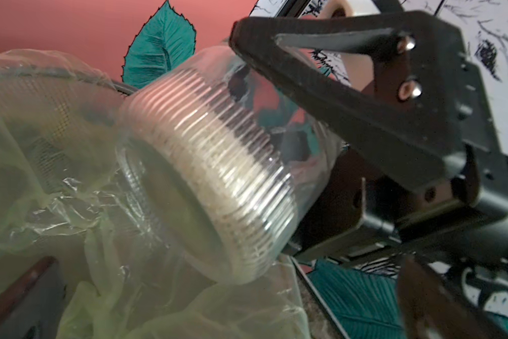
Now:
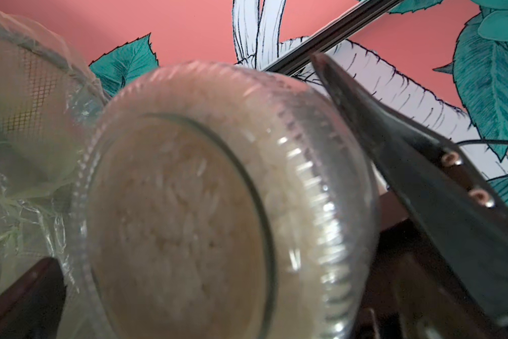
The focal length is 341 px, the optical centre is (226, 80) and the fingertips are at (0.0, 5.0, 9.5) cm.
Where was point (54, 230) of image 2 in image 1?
[130, 206]
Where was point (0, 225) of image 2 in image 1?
[89, 215]
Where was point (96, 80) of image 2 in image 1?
[115, 72]
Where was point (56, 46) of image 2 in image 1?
[52, 62]
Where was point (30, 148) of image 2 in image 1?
[79, 151]
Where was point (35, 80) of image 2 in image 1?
[52, 96]
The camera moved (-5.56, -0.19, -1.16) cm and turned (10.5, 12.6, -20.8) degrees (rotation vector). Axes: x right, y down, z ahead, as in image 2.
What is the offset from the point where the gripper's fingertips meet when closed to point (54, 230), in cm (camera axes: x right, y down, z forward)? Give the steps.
Same point in image 1: (130, 206)
Lens distortion: small
With the camera's turn undone = (130, 206) rotated by (-10.5, -12.6, 20.8) degrees = (-30, 233)
Shift in x = -30 - 54 = -84 px
Pixels from centre = -30 - 226 = -256 px
Depth = (focal length × move right - pixels from centre × move ahead) / shift = (341 × (-5.56) - (-256) × (-1.16)) / (-84) = (-1895.96 - 296.96) / (-84) = -2192.92 / (-84) = 26.1 cm
Right of the camera ≈ -13.1 cm
Down from the camera ≈ 10.8 cm
Offset = (right, down, depth) - fingertips = (-13.1, 10.8, 26.1) - (0.0, 5.0, 9.5) = (-13.1, 5.8, 16.6) cm
Between the fingers? no
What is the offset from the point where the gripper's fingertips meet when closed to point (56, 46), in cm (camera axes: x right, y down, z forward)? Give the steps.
Same point in image 1: (52, 62)
Lens distortion: small
With the camera's turn undone = (52, 62) rotated by (-10.5, -12.6, 20.8) degrees = (-42, 41)
Shift in x = -42 - 56 = -98 px
Pixels from centre = -42 - 226 = -268 px
Depth = (focal length × move right - pixels from centre × move ahead) / shift = (341 × (-5.56) - (-268) × (-1.16)) / (-98) = (-1895.96 - 310.88) / (-98) = -2206.84 / (-98) = 22.5 cm
Right of the camera ≈ -11.2 cm
Down from the camera ≈ -2.1 cm
Offset = (right, down, depth) - fingertips = (-11.2, -2.1, 22.5) - (0.0, 5.0, 9.5) = (-11.2, -7.1, 13.0) cm
Between the fingers? no
